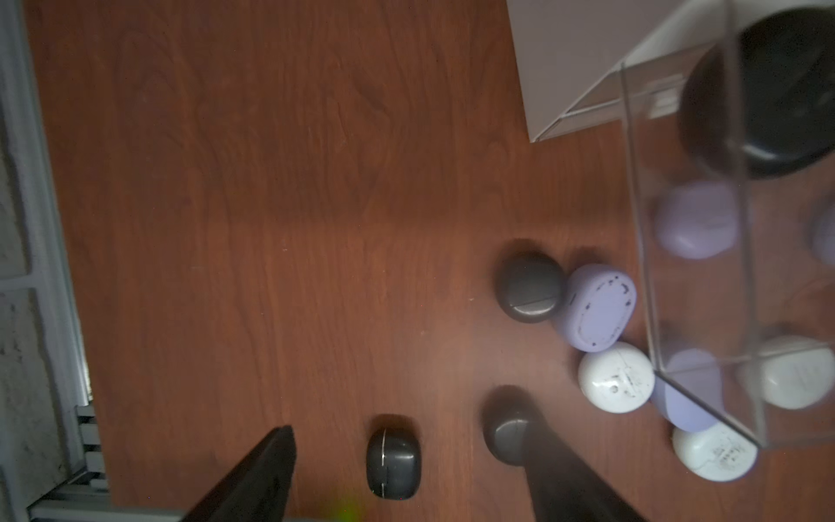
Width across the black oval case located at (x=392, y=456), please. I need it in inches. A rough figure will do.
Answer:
2 inches
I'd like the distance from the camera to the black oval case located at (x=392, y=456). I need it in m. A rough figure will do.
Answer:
0.23 metres
